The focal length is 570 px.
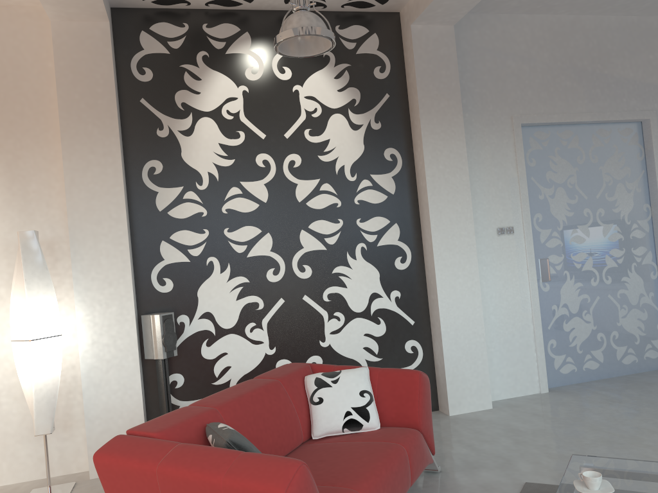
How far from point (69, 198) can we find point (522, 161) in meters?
3.83

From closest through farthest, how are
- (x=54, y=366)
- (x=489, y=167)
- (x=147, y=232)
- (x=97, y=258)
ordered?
(x=54, y=366) → (x=97, y=258) → (x=147, y=232) → (x=489, y=167)

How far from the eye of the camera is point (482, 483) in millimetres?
3350

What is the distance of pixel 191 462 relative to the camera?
2.16 meters

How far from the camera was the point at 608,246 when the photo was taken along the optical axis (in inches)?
218

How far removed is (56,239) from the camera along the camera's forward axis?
4245 mm

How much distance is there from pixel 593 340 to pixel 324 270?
2.76m

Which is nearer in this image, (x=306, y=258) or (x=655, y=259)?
(x=306, y=258)

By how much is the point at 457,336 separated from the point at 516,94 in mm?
2310

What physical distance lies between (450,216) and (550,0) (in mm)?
2169

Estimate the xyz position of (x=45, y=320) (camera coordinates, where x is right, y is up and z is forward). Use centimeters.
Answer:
(-189, -50, 381)

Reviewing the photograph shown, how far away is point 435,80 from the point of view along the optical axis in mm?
4847

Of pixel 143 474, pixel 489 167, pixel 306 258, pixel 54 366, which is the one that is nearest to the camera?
pixel 143 474

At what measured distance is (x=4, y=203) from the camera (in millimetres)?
4171

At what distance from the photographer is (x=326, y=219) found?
4.76 meters

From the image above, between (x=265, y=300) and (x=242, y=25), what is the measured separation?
2254mm

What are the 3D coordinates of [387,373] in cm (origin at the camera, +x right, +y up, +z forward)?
(36, -78, 346)

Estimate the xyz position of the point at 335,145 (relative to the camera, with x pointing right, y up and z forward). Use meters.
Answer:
(0.06, 0.85, 4.81)

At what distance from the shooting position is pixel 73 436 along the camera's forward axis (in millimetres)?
4214

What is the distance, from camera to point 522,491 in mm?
3166

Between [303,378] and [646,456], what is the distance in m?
2.16

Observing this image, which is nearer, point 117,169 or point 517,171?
point 117,169

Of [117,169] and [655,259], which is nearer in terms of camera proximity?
[117,169]
